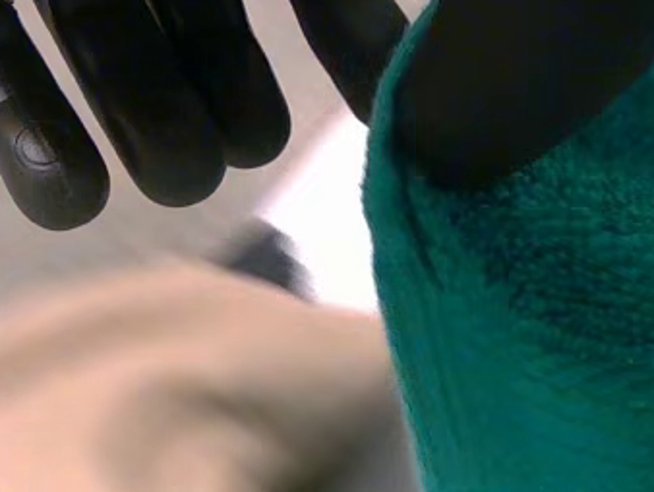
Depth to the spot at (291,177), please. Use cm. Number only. 65.1
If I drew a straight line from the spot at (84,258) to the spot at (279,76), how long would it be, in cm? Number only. 22.1
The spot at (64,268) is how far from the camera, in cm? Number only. 60.8
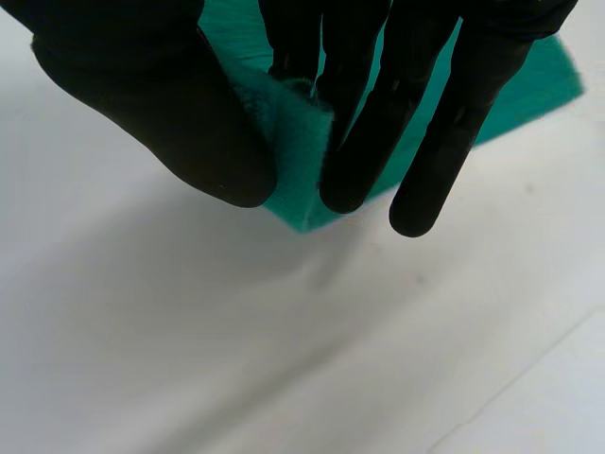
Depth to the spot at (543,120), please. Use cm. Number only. 29.8
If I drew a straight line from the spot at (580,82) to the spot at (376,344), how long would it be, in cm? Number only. 30.3
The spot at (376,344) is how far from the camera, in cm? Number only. 21.2
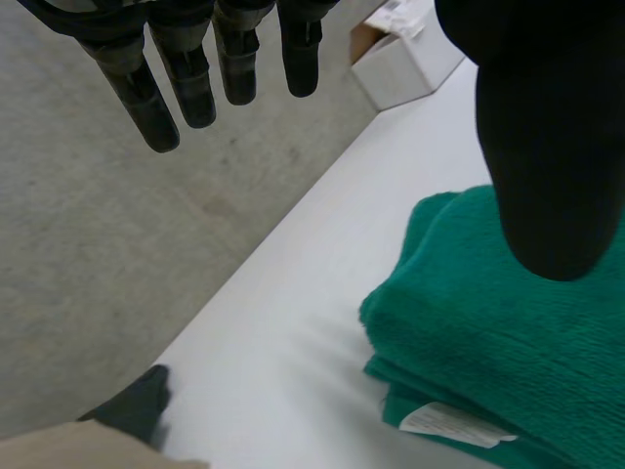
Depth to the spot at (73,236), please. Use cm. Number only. 57.3
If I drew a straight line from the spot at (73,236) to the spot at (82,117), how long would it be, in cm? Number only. 18.0
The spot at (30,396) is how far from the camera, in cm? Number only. 55.8
